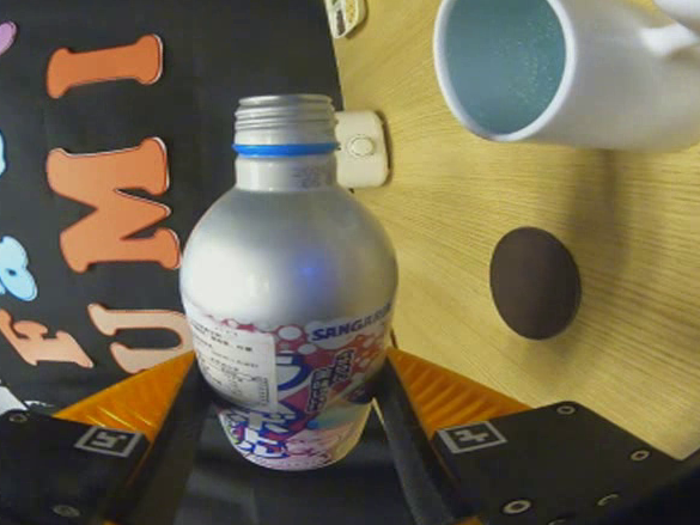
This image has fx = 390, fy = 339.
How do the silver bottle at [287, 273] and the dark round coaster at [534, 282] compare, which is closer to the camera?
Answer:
The silver bottle.
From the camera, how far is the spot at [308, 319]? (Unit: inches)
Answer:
3.5 in.
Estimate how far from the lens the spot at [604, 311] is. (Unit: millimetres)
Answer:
173 mm.
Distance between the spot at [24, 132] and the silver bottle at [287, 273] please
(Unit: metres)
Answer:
0.896 m.
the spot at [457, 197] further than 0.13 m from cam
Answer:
Yep.
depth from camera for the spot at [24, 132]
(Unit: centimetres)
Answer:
58.2 cm.
